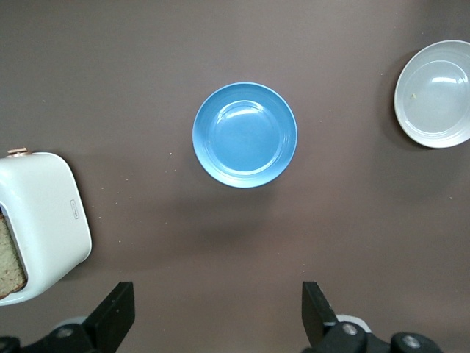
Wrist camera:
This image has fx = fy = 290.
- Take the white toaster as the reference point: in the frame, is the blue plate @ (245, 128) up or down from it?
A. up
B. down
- A
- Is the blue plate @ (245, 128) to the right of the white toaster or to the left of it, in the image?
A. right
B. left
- A
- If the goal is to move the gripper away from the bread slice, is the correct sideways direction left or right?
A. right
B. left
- A
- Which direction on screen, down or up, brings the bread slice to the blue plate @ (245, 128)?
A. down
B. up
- B
